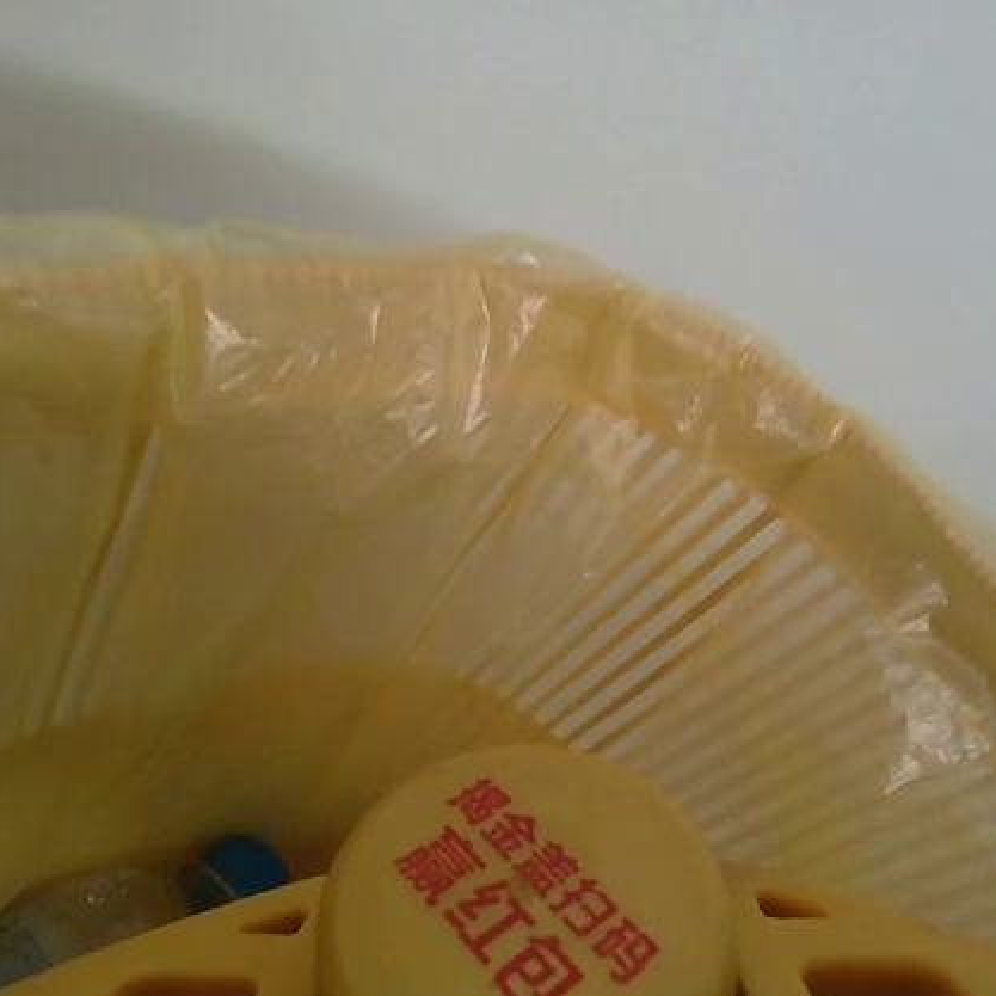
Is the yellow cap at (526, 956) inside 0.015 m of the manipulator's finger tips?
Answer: No.
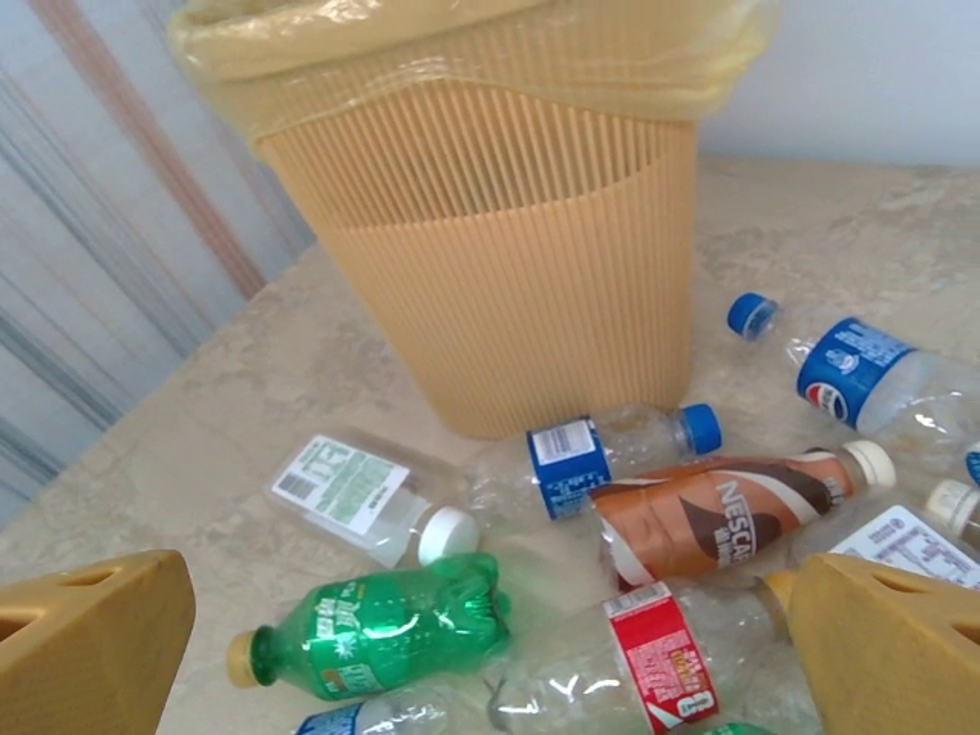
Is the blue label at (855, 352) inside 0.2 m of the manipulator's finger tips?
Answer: No.
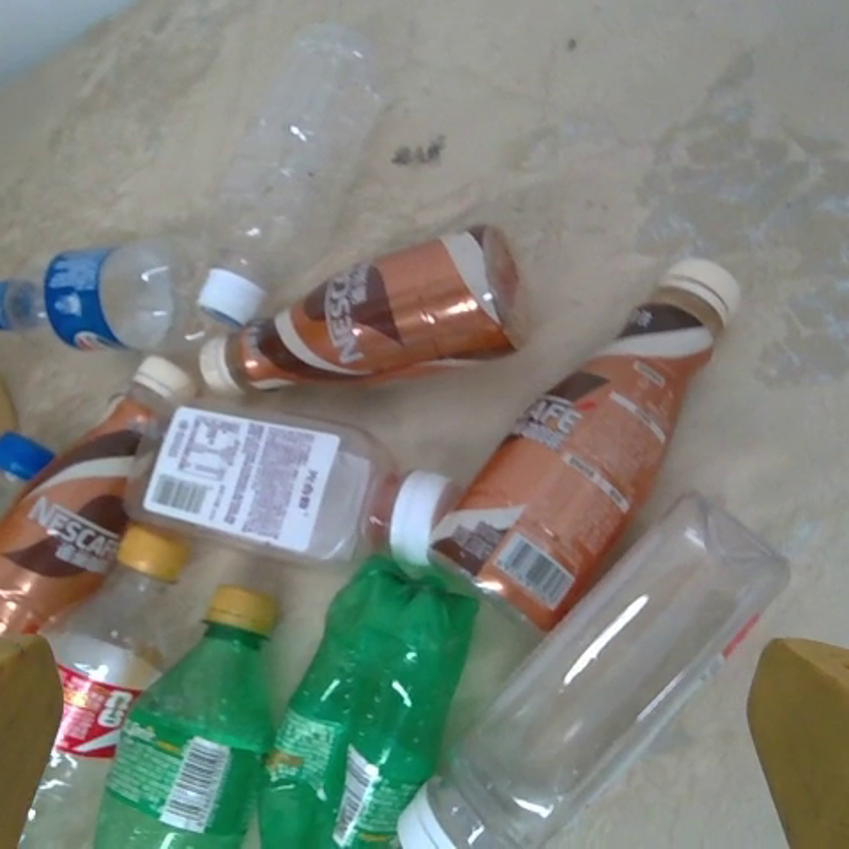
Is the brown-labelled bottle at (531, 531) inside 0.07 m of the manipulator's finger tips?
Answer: No.
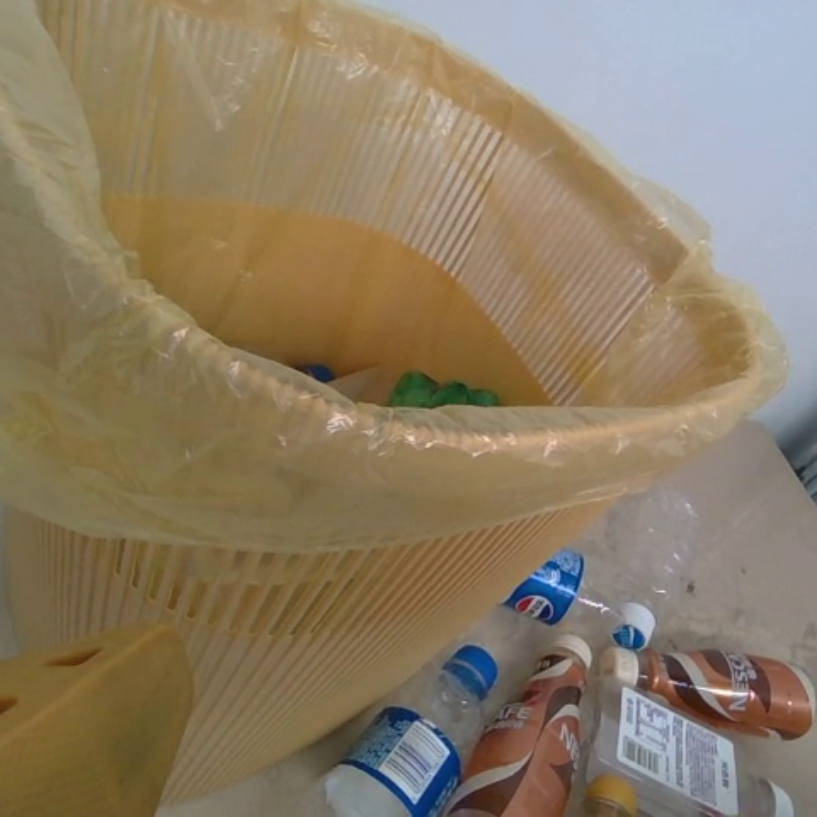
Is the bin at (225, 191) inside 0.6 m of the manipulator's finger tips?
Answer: Yes.
